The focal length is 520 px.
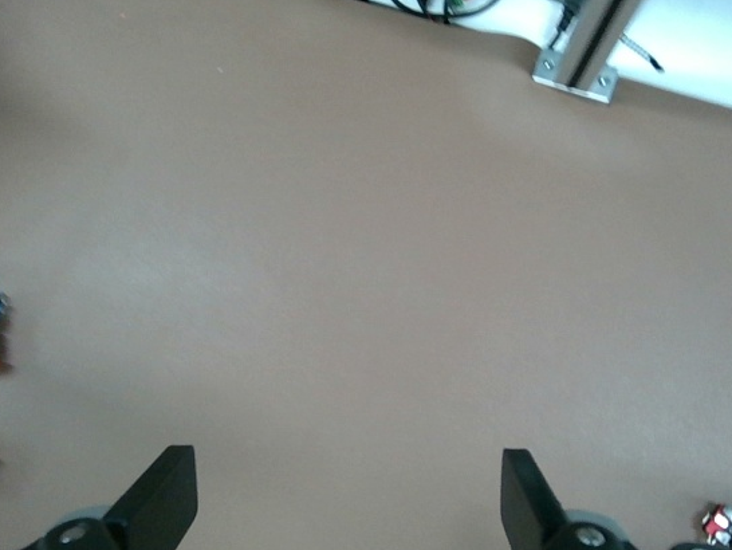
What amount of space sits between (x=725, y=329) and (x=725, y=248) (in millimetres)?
77

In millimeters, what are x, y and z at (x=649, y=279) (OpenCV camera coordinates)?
(264, 4, 474)

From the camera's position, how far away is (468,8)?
555 mm

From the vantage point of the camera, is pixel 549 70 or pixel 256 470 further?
pixel 549 70

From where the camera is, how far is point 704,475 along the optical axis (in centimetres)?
43.1

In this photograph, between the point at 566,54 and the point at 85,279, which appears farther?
the point at 85,279

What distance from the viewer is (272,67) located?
55.7 cm

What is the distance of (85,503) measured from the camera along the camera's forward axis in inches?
18.29

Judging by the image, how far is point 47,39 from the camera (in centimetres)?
58.7

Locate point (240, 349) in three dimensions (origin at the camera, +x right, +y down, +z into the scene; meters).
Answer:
(-0.117, 0.070, 0.488)

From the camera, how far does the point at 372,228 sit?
19.92 inches

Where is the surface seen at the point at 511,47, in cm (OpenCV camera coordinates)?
(15.3, -23.8, 54.0)

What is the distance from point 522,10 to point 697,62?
188 millimetres

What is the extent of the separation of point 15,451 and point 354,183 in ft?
1.320

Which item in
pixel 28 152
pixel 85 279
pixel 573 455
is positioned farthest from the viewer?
pixel 28 152

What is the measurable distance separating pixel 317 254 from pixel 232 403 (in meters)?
0.159

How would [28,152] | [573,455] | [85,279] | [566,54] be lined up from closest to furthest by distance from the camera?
[573,455]
[566,54]
[85,279]
[28,152]

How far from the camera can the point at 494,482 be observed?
1.456 ft

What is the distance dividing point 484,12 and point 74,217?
0.478m

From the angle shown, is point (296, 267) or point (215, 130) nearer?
point (296, 267)

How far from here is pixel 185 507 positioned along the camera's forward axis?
14.4 cm

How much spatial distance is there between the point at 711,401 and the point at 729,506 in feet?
0.283

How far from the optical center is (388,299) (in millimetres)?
488
